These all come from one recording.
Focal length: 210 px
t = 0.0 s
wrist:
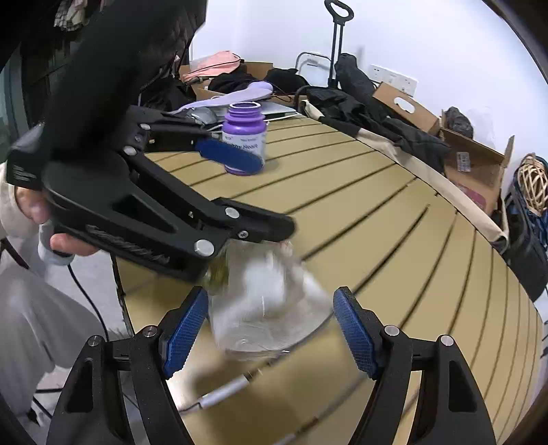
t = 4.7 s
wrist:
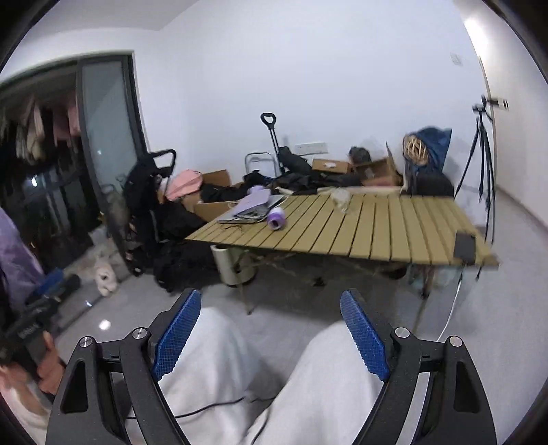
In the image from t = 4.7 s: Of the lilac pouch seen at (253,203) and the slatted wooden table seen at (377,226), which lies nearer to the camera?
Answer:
The slatted wooden table is closer.
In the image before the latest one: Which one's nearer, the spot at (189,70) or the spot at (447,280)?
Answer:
That's the spot at (447,280).
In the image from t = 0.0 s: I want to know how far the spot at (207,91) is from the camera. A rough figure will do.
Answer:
Its depth is about 31 inches.
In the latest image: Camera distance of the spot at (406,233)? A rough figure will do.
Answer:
It's roughly 22 inches from the lens.
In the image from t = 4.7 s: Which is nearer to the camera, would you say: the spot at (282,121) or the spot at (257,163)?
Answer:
The spot at (282,121) is nearer the lens.
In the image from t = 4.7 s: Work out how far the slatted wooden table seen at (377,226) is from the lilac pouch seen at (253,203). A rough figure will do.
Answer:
That's roughly 21 inches.
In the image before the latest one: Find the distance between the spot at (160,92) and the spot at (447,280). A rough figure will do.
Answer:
Somewhere around 48 inches.
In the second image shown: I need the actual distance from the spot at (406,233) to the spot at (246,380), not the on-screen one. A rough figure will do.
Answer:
It's about 24 inches.
